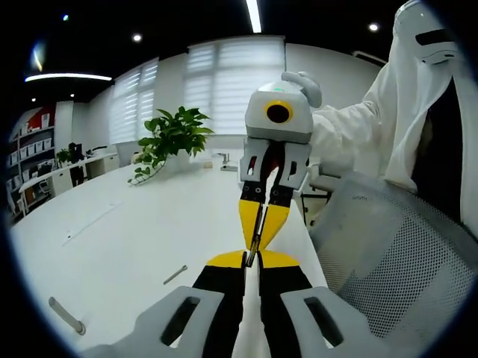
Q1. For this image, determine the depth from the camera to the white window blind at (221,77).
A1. Depth: 2053 millimetres.

